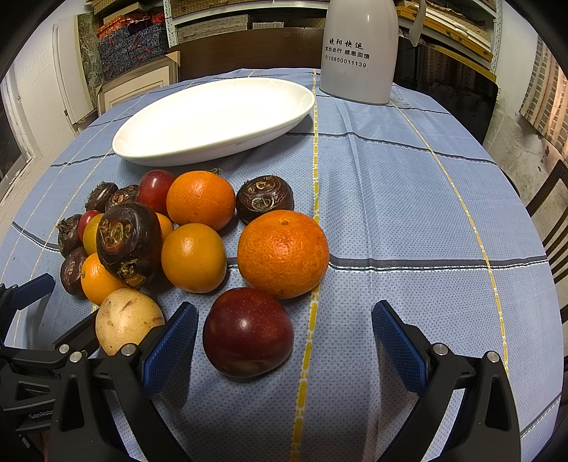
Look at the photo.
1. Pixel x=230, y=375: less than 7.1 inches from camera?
yes
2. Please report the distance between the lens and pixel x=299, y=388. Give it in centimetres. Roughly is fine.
Roughly 9 centimetres.
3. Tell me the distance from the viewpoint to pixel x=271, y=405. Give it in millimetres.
About 84 millimetres from the camera.
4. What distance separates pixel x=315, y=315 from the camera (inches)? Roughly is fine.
I'd say 4 inches.
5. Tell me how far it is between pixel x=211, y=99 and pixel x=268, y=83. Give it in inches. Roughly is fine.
Straight line: 4 inches.
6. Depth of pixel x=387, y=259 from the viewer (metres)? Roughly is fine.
The camera is 0.13 metres from pixel x=387, y=259.
